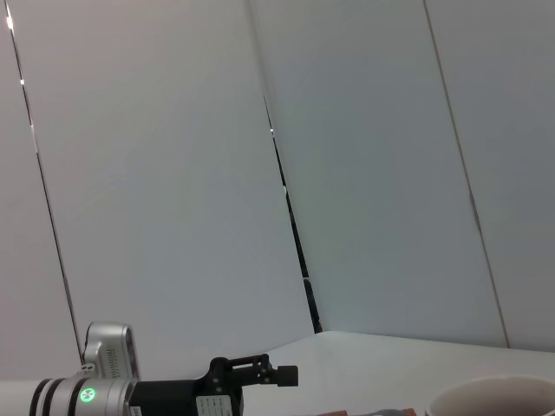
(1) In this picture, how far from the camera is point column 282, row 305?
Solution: 40.3 inches
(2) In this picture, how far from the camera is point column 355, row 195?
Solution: 35.3 inches
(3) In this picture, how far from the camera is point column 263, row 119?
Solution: 41.6 inches
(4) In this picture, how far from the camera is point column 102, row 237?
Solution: 35.2 inches
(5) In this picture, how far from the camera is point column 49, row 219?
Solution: 33.9 inches
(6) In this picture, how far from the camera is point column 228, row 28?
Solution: 41.2 inches
